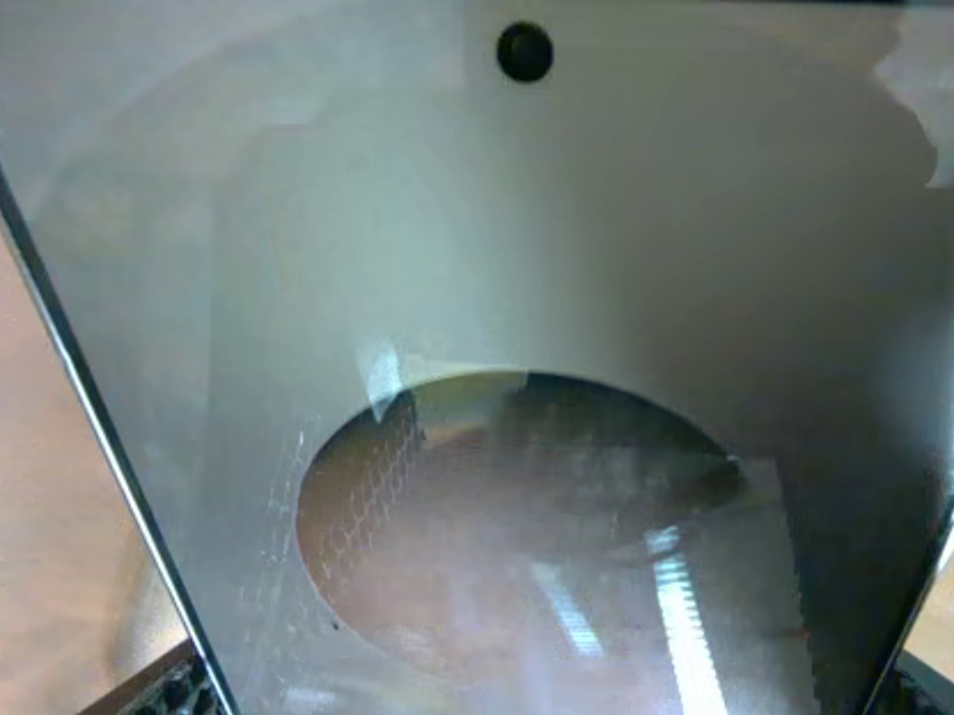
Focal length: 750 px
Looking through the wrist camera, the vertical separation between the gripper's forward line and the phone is 5.3 centimetres up.
